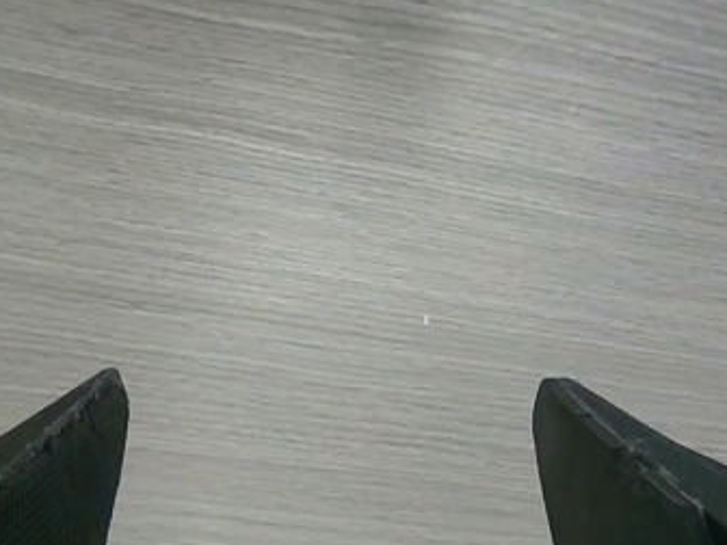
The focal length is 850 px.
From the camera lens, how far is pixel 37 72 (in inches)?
9.81

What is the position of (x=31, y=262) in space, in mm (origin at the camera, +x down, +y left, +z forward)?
(-3, 108, 274)

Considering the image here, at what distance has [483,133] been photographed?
0.27 m

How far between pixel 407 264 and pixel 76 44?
125 mm

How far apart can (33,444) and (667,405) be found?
0.27 meters

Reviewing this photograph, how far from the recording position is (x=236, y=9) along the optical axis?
248 millimetres

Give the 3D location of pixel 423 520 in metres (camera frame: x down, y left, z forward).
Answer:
(0.100, -0.024, 0.340)

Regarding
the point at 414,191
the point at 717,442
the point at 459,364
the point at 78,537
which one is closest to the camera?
the point at 78,537

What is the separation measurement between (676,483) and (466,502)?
255 mm

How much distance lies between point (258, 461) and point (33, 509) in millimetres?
221

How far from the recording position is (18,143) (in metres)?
0.26

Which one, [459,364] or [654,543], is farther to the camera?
[459,364]

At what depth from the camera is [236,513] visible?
329 mm

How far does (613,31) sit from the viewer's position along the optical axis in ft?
0.86

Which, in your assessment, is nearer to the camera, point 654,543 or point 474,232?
point 654,543

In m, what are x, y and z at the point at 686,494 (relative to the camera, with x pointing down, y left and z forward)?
(0.024, -0.035, 0.090)

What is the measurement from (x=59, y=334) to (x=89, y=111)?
3.10 inches

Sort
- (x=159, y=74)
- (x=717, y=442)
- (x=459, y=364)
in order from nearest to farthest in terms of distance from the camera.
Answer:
(x=159, y=74), (x=459, y=364), (x=717, y=442)

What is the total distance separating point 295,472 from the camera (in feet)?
1.06

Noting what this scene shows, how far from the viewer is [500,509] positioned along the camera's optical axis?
1.122 ft

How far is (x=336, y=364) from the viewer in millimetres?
304

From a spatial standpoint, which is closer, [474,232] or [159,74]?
[159,74]

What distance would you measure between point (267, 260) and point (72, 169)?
0.07 m
